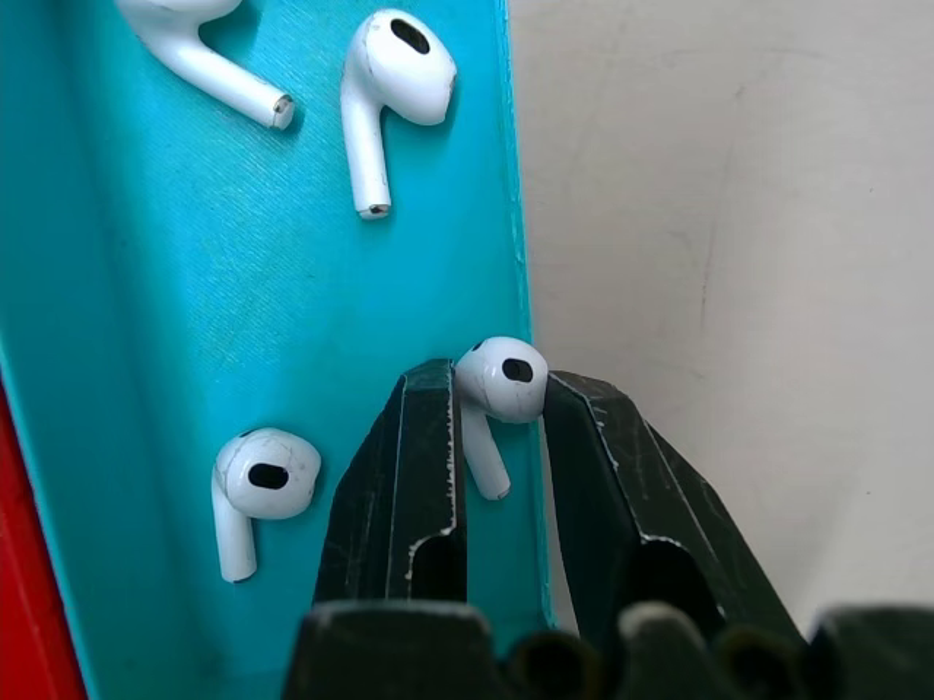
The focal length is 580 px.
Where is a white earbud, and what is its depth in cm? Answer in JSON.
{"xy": [267, 467], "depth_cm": 10.4}
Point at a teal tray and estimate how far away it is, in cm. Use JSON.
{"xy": [199, 290], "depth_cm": 10.6}
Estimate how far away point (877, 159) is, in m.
0.116
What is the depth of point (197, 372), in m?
0.107
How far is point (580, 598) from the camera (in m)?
0.077
